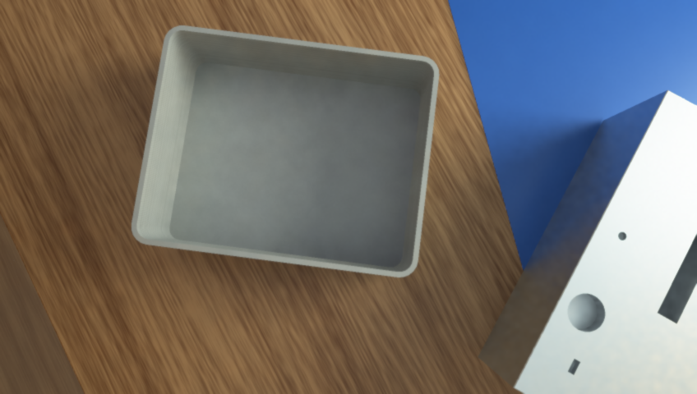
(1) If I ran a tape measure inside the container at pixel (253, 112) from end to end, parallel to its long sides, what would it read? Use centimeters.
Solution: 17.4 cm.
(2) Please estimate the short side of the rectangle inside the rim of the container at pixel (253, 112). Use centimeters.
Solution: 13.7 cm.
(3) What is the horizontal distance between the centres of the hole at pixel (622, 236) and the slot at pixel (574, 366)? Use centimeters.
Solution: 8.2 cm.
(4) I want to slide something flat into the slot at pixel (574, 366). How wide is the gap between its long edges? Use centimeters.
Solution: 0.4 cm.
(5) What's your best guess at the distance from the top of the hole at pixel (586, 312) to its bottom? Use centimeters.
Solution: 0.9 cm.
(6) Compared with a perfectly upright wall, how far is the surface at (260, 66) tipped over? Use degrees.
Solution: 2 degrees.
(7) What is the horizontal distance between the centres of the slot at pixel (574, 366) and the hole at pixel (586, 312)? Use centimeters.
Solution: 3.2 cm.
